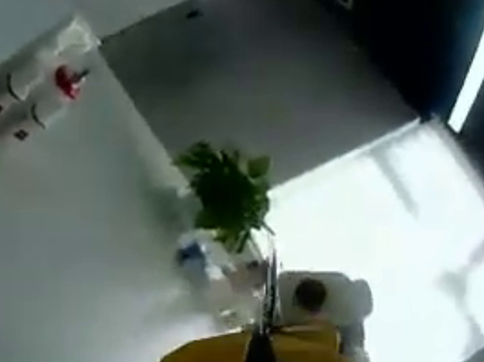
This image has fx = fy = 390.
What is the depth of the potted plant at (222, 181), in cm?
126.0
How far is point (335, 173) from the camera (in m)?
2.759
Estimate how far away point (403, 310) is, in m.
2.293
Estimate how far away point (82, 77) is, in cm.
42.7
